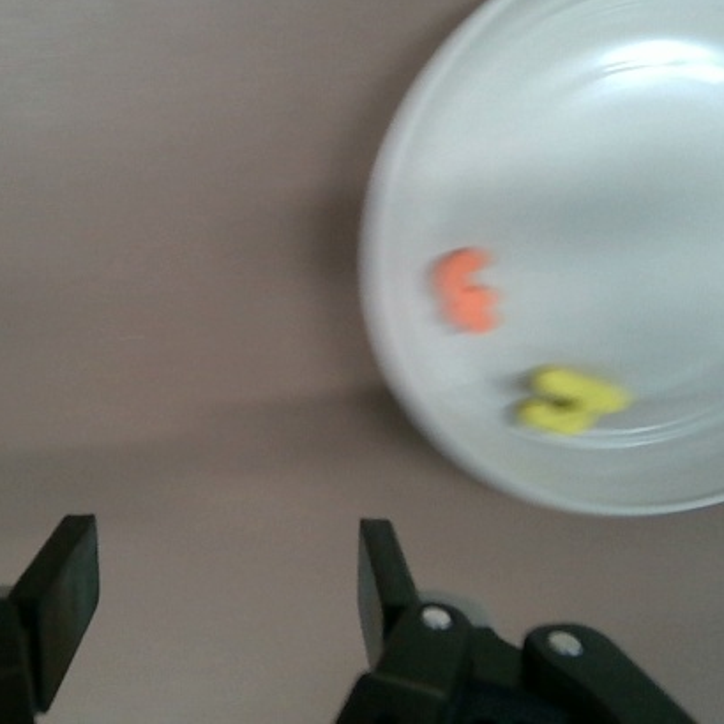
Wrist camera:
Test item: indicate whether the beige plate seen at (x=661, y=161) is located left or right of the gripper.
right
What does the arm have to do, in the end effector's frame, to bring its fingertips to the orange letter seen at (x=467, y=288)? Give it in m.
0.081 metres right; 0.055 metres up; 0.089 metres forward
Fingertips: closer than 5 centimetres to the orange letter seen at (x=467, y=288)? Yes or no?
no
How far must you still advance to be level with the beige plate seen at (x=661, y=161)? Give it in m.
0.084 metres
